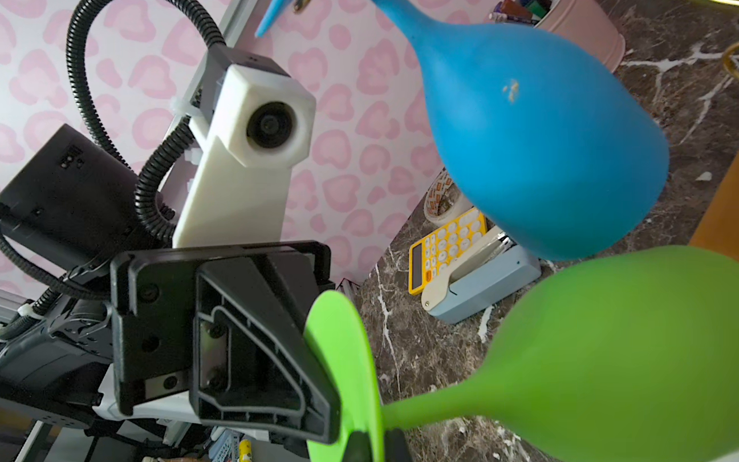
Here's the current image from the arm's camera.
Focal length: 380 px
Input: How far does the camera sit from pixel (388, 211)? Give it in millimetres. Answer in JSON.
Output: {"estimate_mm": 767}
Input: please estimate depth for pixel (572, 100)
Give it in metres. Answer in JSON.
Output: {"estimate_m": 0.146}
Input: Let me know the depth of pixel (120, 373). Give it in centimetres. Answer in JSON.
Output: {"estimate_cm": 15.7}
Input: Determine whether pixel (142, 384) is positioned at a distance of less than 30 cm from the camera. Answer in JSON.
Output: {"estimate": true}
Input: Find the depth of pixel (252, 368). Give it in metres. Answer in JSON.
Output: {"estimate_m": 0.164}
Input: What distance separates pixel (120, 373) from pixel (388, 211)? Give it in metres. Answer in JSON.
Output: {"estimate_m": 0.632}
